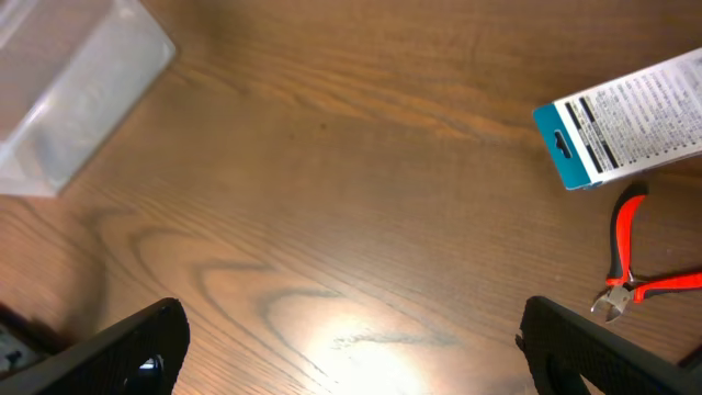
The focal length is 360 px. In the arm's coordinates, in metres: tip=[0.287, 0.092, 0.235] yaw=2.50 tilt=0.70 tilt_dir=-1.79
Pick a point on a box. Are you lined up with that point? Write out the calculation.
Box: pixel (622, 127)
Where the gripper would land, going straight down: (438, 284)
Offset right in the picture: about 0.149 m
Offset up in the picture: about 0.121 m
Picture right, in the arm's axes = (cos(yaw), sin(yaw)) = (cos(2.50), sin(2.50)) = (-0.801, 0.598)
Picture up, in the arm's axes = (-sin(yaw), cos(yaw)) = (-0.598, -0.801)
Move = offset right * picture right + offset up * picture up = 0.149 * (-0.801, 0.598) + 0.121 * (-0.598, -0.801) = (-0.192, -0.008) m
New position = tip + move = (0.287, 0.092) + (-0.192, -0.008) = (0.095, 0.084) m
Length of the move = sqrt((-0.192)^2 + (-0.008)^2) = 0.192 m
Lined up (within 0.02 m)? 0.192 >= 0.02, so no
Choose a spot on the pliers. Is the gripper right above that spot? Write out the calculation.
Pliers: pixel (625, 290)
Where the gripper would land, going straight down: (438, 284)
Offset right in the picture: about 0.141 m
Offset up in the picture: about -0.002 m
Picture right, in the arm's axes = (cos(yaw), sin(yaw)) = (cos(2.50), sin(2.50)) = (-0.801, 0.598)
Picture up, in the arm's axes = (-sin(yaw), cos(yaw)) = (-0.598, -0.801)
Move = offset right * picture right + offset up * picture up = 0.141 * (-0.801, 0.598) + (-0.002) * (-0.598, -0.801) = (-0.112, 0.086) m
New position = tip + move = (0.287, 0.092) + (-0.112, 0.086) = (0.175, 0.178) m
Length of the move = sqrt((-0.112)^2 + 0.086^2) = 0.141 m
Lined up (within 0.02 m)? 0.141 >= 0.02, so no
